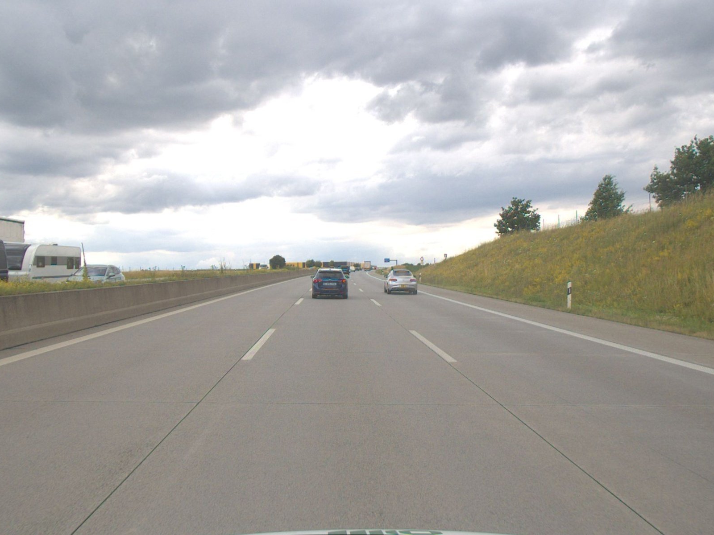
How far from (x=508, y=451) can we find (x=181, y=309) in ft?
68.1

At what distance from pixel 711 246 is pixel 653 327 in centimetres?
1359

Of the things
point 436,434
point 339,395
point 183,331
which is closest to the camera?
point 436,434

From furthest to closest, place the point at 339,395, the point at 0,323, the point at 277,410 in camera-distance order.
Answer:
the point at 0,323 → the point at 339,395 → the point at 277,410

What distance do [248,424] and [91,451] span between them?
1.55 m

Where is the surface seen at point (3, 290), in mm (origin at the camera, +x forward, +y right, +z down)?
(13714, -6765, 421)

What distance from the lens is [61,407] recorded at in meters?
7.77

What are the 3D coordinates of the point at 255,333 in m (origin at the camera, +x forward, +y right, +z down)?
(16.72, -2.35, 1.46)

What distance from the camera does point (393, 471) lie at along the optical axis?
5548 millimetres

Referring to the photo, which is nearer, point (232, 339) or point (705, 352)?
point (705, 352)

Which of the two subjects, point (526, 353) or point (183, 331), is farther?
point (183, 331)

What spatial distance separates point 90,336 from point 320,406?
9176 millimetres

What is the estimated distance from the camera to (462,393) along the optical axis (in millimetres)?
8879

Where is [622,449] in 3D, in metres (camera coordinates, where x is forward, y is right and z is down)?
(6.20, 2.27, 1.48)

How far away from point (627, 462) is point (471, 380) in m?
4.15

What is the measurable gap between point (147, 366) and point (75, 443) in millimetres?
4845

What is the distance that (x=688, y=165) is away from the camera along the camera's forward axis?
176ft

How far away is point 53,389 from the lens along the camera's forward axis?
8.93 metres

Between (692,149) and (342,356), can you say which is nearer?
(342,356)

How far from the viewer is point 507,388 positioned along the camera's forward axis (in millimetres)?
9392

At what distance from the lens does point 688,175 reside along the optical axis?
176 ft

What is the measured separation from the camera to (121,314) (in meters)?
20.0

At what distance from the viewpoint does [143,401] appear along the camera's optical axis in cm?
822
